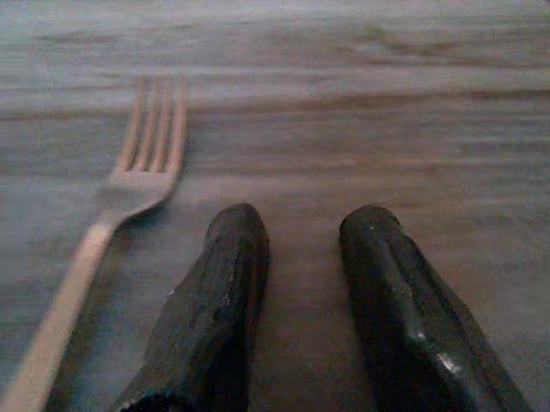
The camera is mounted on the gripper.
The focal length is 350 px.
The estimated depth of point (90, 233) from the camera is 10.9cm.
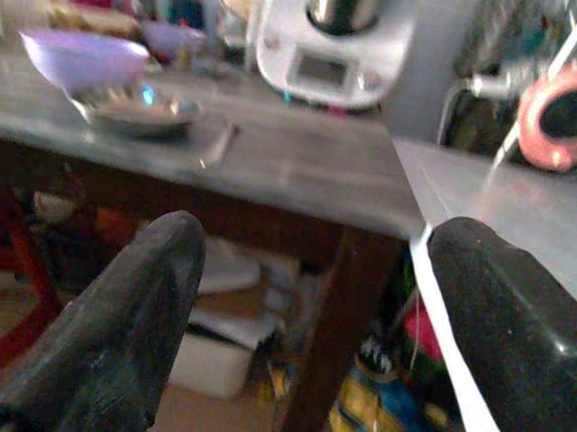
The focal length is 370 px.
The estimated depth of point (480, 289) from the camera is 7.5cm.
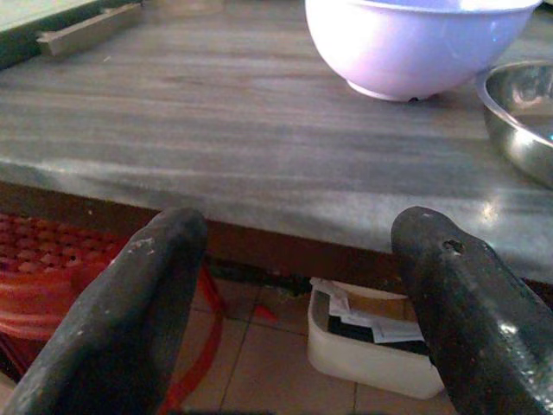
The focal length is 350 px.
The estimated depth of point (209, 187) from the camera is 16.9cm.
